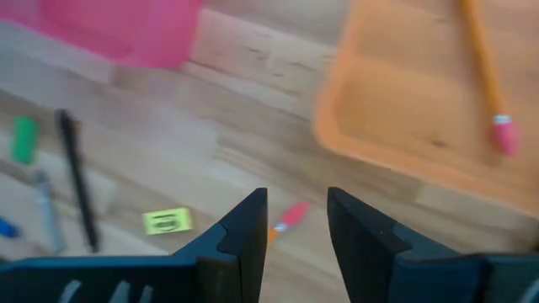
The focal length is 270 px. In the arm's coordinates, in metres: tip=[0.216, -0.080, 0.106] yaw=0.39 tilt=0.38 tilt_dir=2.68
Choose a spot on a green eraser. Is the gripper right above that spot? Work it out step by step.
Green eraser: pixel (25, 143)
Going straight down, the gripper lands at: (325, 163)
Offset right in the picture ≈ -0.299 m
Offset up in the picture ≈ 0.015 m
Picture right, in the arm's axes = (cos(yaw), sin(yaw)) = (cos(0.39), sin(0.39)) = (0.925, 0.380)
Picture up, in the arm's axes = (-sin(yaw), cos(yaw)) = (-0.380, 0.925)
Move = offset right × picture right + offset up × picture up = -0.299 × (0.925, 0.380) + 0.015 × (-0.380, 0.925) = (-0.282, -0.100) m
New position = tip + move = (0.216, -0.080) + (-0.282, -0.100) = (-0.066, -0.180) m
Distance to move = √((-0.282)² + (-0.100)²) = 0.299 m
Lined up (within 0.02 m)? 0.299 ≥ 0.02, so no
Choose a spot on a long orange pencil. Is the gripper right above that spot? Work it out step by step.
Long orange pencil: pixel (504, 129)
Going straight down, the gripper lands at: (325, 163)
Offset right in the picture ≈ 0.128 m
Offset up in the picture ≈ 0.030 m
Picture right, in the arm's axes = (cos(yaw), sin(yaw)) = (cos(0.39), sin(0.39)) = (0.925, 0.380)
Picture up, in the arm's axes = (-sin(yaw), cos(yaw)) = (-0.380, 0.925)
Move = offset right × picture right + offset up × picture up = 0.128 × (0.925, 0.380) + 0.030 × (-0.380, 0.925) = (0.107, 0.076) m
New position = tip + move = (0.216, -0.080) + (0.107, 0.076) = (0.323, -0.004) m
Distance to move = √(0.107² + 0.076²) = 0.131 m
Lined up (within 0.02 m)? 0.131 ≥ 0.02, so no
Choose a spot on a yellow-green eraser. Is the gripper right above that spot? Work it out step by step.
Yellow-green eraser: pixel (171, 220)
Going straight down, the gripper lands at: (325, 163)
Offset right in the picture ≈ -0.139 m
Offset up in the picture ≈ -0.056 m
Picture right, in the arm's axes = (cos(yaw), sin(yaw)) = (cos(0.39), sin(0.39)) = (0.925, 0.380)
Picture up, in the arm's axes = (-sin(yaw), cos(yaw)) = (-0.380, 0.925)
Move = offset right × picture right + offset up × picture up = -0.139 × (0.925, 0.380) + (-0.056) × (-0.380, 0.925) = (-0.107, -0.105) m
New position = tip + move = (0.216, -0.080) + (-0.107, -0.105) = (0.109, -0.185) m
Distance to move = √((-0.107)² + (-0.105)²) = 0.150 m
Lined up (within 0.02 m)? 0.150 ≥ 0.02, so no
